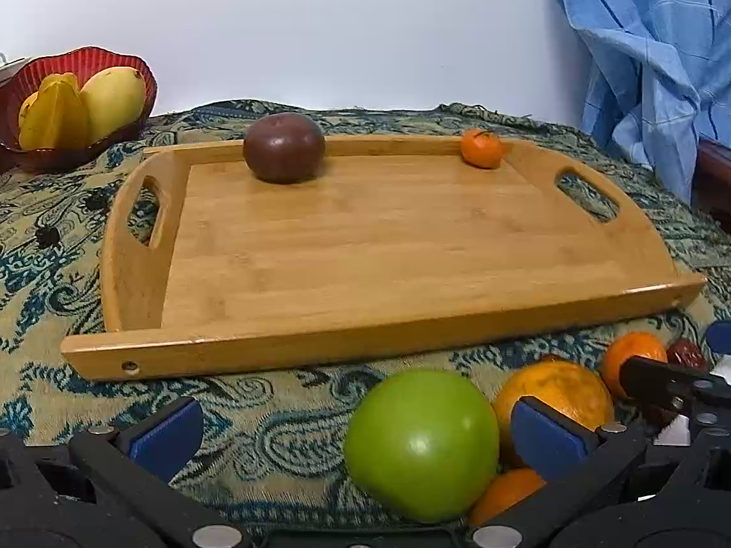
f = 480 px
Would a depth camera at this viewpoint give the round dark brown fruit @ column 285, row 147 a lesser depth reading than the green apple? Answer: No.
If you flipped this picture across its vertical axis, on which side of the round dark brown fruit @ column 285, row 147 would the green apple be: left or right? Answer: Left.
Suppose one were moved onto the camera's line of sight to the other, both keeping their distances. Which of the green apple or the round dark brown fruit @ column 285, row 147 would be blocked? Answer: The round dark brown fruit.
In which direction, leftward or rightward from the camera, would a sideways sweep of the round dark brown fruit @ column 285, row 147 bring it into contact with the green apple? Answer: Rightward.
